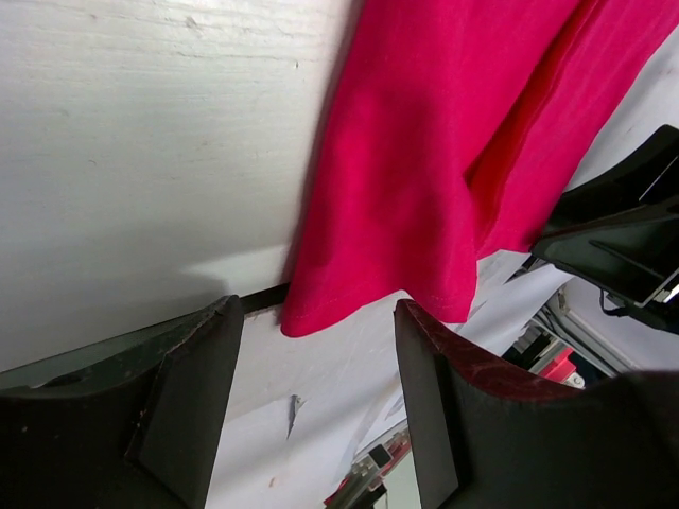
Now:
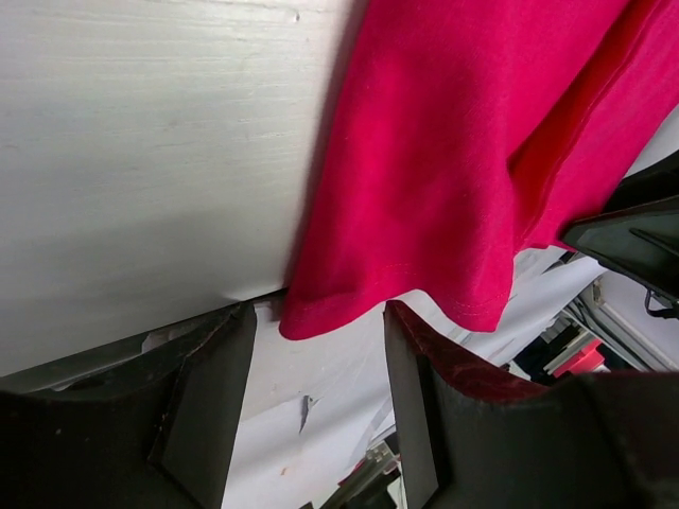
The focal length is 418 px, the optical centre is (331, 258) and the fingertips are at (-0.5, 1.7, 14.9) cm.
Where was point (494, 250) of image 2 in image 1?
[459, 248]
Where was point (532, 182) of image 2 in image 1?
[486, 192]
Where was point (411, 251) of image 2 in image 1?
[386, 251]
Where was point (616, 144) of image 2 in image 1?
[556, 160]
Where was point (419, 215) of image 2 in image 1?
[392, 219]
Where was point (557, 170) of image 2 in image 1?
[502, 181]
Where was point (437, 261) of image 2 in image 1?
[408, 258]
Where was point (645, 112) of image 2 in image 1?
[577, 132]
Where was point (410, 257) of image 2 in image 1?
[389, 255]
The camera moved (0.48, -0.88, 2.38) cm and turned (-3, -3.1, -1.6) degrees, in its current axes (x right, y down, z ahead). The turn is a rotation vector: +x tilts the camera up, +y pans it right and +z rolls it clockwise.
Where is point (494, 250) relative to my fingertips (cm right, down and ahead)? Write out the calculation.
Same point in image 1: (459, 248)
Lens distortion: small
Corrected for the turn = (459, 248) rotated by (3, 3.1, 1.6) degrees = (485, 230)
Parallax in y = 230 − 250 = -20 px
Pixels from centre = 230 − 258 = -28 px
Depth = (focal length × move down − pixels from centre × move ahead) ÷ parallax = (418 × (-0.88) − (-28) × 2.38) ÷ (-20) = (-367.84 − (-66.64)) ÷ (-20) = -301.2 ÷ (-20) = 15.1 cm
Right of the camera = (x − centre x) × depth ÷ focal length = (494 − 331) × 15.1 ÷ 418 = 5.9 cm
Down from the camera = (y − centre y) × depth ÷ focal length = (250 − 258) × 15.1 ÷ 418 = -0.3 cm
From the fingertips = (right, down, depth) − fingertips = (5.9, -0.3, 15.1) − (-0.5, 1.7, 14.9) = (6.4, -2.0, 0.2) cm
If I closed now, would that point be between the fingertips? no
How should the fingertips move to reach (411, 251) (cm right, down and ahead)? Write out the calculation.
Same point in image 1: (386, 251)
Lens distortion: small
Corrected for the turn = (386, 251) rotated by (3, 3.1, 1.6) degrees = (410, 231)
Parallax in y = 231 − 251 = -20 px
Pixels from centre = 231 − 258 = -27 px
Depth = (focal length × move down − pixels from centre × move ahead) ÷ parallax = (418 × (-0.88) − (-27) × 2.38) ÷ (-20) = (-367.84 − (-64.26)) ÷ (-20) = -303.58 ÷ (-20) = 15.2 cm
Right of the camera = (x − centre x) × depth ÷ focal length = (411 − 331) × 15.2 ÷ 418 = 2.9 cm
Down from the camera = (y − centre y) × depth ÷ focal length = (251 − 258) × 15.2 ÷ 418 = -0.3 cm
From the fingertips = (right, down, depth) − fingertips = (2.9, -0.3, 15.2) − (-0.5, 1.7, 14.9) = (3.4, -2.0, 0.3) cm
If I closed now, would that point be between the fingertips? no
